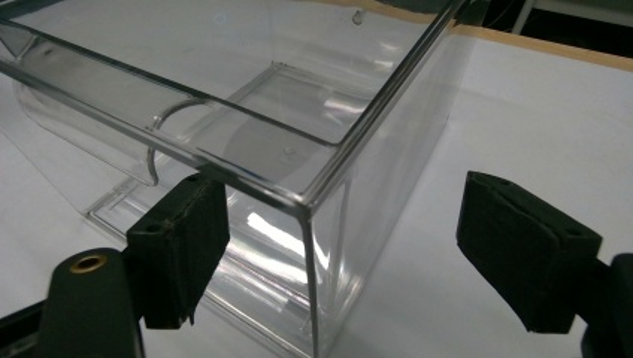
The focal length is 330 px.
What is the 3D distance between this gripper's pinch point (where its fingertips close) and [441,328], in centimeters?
8.1

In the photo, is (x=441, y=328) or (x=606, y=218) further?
(x=606, y=218)

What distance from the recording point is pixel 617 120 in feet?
0.773

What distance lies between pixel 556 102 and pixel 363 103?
0.493ft

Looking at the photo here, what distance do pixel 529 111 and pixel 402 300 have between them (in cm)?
18.6

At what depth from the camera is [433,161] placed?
209 millimetres

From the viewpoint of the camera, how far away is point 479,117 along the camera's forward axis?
0.784 ft

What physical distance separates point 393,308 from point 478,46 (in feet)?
0.900

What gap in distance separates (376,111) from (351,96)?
0.636ft

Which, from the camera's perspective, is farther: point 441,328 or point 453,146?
point 453,146

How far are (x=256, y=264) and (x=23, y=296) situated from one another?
10.9cm

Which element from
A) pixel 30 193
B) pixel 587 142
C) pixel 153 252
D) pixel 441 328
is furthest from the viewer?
pixel 587 142

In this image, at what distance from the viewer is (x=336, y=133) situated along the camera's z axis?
0.742 feet

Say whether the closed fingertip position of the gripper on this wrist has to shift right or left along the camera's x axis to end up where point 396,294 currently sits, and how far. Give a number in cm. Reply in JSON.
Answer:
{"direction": "right", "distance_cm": 2.9}

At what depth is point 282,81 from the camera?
271 mm

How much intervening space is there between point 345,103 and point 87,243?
18.9 centimetres

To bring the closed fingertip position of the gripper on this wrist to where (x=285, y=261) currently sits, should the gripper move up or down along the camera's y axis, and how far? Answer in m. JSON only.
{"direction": "down", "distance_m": 0.035}

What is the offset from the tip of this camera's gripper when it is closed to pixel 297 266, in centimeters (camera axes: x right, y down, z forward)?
(-1.8, 3.7, 4.8)

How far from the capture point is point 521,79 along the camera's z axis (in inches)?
10.69

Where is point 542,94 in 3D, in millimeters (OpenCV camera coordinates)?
(181, -67, 257)

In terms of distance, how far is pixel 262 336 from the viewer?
14.0 cm

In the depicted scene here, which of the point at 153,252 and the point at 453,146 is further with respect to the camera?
the point at 453,146

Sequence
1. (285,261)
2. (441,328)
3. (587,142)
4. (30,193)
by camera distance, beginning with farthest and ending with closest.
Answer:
(587,142) > (30,193) > (285,261) > (441,328)

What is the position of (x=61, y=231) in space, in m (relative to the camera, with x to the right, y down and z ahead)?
(-0.139, 0.029, 0.176)

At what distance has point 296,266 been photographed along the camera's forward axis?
16.1 cm

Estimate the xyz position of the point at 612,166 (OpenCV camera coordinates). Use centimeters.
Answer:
(18.9, -0.8, 20.5)

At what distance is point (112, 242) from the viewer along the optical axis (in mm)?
171
